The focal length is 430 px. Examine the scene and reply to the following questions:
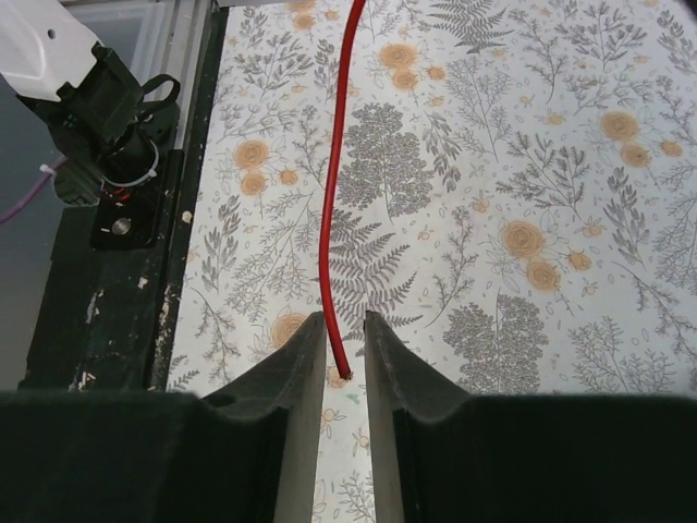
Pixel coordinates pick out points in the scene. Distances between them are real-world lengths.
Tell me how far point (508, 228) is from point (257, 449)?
1.354 feet

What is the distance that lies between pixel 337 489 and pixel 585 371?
23.1 cm

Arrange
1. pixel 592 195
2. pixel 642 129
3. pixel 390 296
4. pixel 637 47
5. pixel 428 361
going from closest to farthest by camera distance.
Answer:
pixel 428 361 → pixel 390 296 → pixel 592 195 → pixel 642 129 → pixel 637 47

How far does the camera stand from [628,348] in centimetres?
36.8

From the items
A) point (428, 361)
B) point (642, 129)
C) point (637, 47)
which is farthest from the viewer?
point (637, 47)

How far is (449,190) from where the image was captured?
1.458ft

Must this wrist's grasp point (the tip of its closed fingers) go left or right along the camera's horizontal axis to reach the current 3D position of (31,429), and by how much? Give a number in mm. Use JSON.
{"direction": "left", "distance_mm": 23}

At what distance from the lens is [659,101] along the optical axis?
47.0cm

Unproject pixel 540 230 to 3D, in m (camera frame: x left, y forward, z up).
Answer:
(-0.188, 0.418, 0.035)

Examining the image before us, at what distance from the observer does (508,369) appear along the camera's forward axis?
36.8 centimetres

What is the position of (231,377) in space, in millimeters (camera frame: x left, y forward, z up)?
(106, 384, -100)

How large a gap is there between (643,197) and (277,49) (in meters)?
0.459

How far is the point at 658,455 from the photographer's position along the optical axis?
32mm

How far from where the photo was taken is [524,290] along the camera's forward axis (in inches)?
15.56

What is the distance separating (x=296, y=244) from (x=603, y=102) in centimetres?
37.7

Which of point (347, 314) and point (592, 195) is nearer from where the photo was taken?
point (347, 314)

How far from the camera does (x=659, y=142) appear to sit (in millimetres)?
448

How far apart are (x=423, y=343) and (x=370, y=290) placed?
0.227ft

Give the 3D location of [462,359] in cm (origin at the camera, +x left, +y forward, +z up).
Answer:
(-10.0, 37.5, -8.1)

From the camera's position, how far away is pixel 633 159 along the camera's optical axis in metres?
0.442

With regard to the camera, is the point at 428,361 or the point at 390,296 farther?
the point at 390,296

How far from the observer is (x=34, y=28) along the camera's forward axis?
0.307 meters

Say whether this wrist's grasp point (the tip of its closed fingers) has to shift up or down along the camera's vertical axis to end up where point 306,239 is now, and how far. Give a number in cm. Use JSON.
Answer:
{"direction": "up", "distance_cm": 4.7}

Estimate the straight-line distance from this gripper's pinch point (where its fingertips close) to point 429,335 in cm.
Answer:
25.1

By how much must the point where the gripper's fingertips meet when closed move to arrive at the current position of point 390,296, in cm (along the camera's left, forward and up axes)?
(-4.0, 25.3, -1.0)

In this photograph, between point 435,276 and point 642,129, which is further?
point 642,129

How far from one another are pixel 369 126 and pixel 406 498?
463 millimetres
